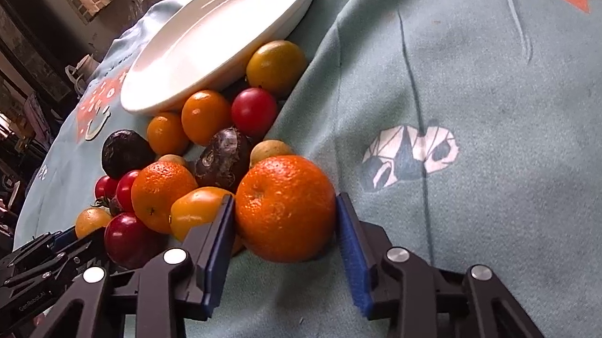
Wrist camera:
the orange at (285, 200) grip opening: 4 centimeters.
the yellow fruit at (277, 65) width, estimated: 3 centimeters.
the yellow fruit at (277, 65) vs the white plate farther: The white plate.
